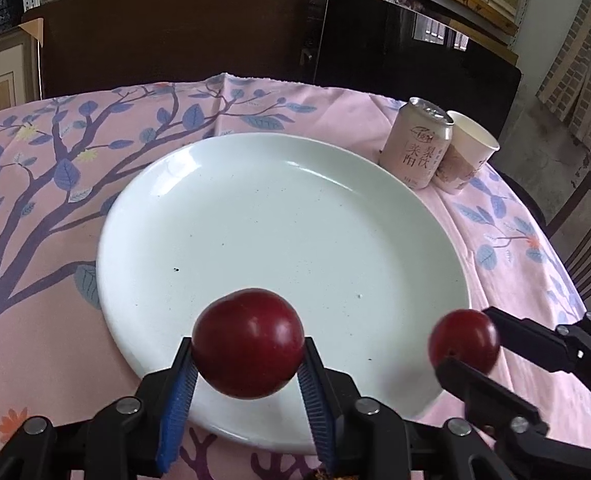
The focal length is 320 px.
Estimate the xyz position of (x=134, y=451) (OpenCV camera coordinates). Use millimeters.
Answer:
(-37, 50, 56)

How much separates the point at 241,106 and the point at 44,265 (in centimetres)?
29.0

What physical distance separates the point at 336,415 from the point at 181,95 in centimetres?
38.5

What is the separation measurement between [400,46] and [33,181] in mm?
2573

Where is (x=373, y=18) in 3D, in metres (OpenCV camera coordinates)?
(0.668, -1.709, 1.957)

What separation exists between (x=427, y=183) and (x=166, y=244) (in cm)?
28.5

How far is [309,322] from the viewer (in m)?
0.19

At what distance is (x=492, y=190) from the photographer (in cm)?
37.8

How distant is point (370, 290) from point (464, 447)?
163 mm

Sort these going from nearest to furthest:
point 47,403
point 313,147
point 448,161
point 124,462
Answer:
point 124,462, point 47,403, point 313,147, point 448,161

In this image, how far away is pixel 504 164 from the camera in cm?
128.7

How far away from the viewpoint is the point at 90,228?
0.20 metres

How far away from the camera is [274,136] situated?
27.8 cm

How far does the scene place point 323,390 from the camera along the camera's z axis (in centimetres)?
8.6

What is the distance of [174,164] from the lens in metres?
0.23

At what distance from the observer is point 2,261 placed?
0.16m

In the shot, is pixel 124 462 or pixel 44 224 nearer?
pixel 124 462

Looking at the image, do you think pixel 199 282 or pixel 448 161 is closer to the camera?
pixel 199 282

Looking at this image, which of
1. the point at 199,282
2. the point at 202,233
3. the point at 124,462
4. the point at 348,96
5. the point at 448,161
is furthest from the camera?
the point at 348,96

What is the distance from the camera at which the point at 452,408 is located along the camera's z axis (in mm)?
177

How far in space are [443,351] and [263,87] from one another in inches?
16.34

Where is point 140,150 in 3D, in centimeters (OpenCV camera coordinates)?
(-15.0, -9.3, 28.0)
